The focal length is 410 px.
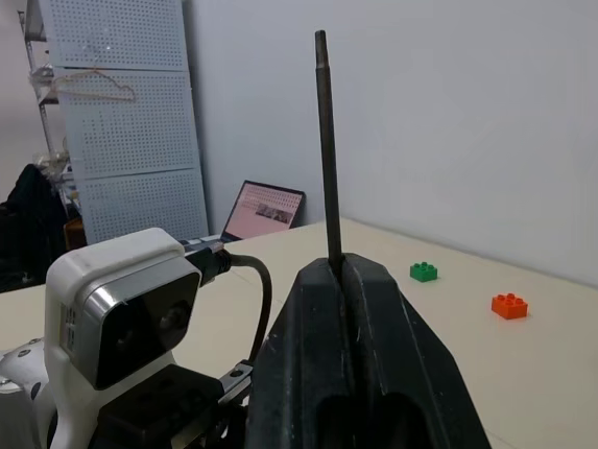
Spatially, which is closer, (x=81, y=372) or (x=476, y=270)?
(x=81, y=372)

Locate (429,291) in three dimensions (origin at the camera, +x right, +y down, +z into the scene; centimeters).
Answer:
(18.6, 9.6, 58.9)

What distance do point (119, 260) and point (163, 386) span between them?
51 millimetres

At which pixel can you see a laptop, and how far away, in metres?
(264,213), 1.144 metres

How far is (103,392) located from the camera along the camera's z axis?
13.8 cm

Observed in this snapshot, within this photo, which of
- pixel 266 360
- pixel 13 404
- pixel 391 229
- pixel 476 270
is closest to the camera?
pixel 266 360

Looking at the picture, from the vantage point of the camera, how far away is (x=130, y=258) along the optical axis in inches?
5.24

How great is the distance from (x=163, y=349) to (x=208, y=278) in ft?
0.102

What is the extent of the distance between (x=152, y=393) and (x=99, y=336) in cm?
3.7

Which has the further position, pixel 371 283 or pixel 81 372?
pixel 81 372

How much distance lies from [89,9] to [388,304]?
1.432 metres

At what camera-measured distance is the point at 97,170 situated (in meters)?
1.292

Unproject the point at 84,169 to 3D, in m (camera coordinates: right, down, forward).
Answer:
(-0.669, -0.171, 1.273)

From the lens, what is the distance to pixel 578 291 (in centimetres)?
57.1

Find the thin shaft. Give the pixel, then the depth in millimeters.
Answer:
(328, 149), 103 millimeters

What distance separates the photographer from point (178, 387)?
14.7cm

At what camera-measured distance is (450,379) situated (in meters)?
0.063

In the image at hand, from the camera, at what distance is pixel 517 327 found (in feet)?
1.616

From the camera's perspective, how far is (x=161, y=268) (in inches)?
5.43
